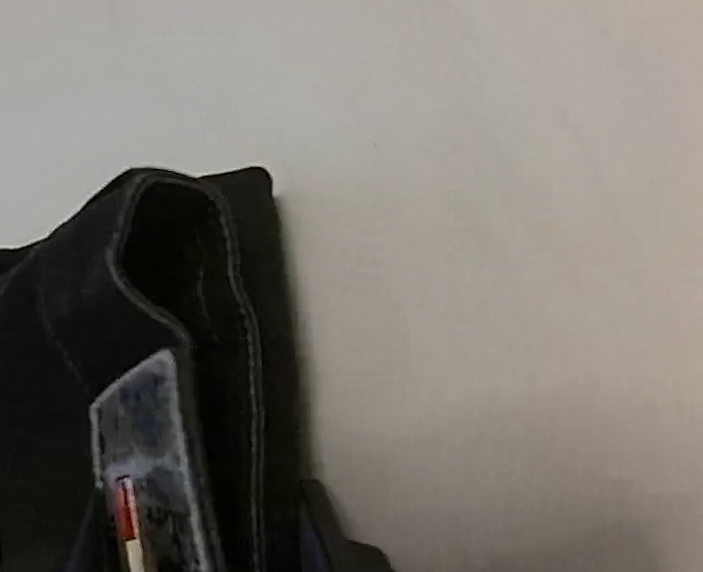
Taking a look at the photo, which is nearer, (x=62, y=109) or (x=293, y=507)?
(x=293, y=507)

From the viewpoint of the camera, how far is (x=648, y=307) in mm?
112

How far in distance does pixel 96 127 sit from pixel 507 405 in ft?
0.651

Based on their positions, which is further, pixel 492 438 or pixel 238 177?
pixel 238 177

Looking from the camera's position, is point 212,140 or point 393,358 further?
point 212,140

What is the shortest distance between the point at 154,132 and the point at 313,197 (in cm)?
8.3

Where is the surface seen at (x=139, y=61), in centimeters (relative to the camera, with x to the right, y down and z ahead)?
(-8.9, -10.3, 23.2)

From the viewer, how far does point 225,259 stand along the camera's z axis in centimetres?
13.0

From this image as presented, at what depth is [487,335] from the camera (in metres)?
0.123

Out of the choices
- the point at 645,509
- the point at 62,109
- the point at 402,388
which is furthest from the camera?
the point at 62,109

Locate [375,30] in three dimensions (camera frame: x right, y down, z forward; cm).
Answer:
(1.2, -8.3, 17.8)

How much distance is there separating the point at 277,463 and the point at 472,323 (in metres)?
0.052

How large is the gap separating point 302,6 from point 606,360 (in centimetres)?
16.2

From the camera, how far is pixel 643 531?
3.68 inches

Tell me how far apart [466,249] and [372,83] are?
0.212ft

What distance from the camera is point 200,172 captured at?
0.179 m

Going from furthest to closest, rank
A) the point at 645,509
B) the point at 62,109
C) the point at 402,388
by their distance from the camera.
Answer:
1. the point at 62,109
2. the point at 402,388
3. the point at 645,509

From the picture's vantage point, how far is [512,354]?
4.69 inches

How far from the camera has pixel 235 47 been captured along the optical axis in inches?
8.01

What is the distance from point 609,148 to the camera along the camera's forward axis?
13.0 cm

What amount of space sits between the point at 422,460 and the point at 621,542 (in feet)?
0.151

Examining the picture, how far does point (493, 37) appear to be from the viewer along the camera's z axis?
0.518 feet

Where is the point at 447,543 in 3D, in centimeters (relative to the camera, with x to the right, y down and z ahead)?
(2.1, 5.0, 10.6)
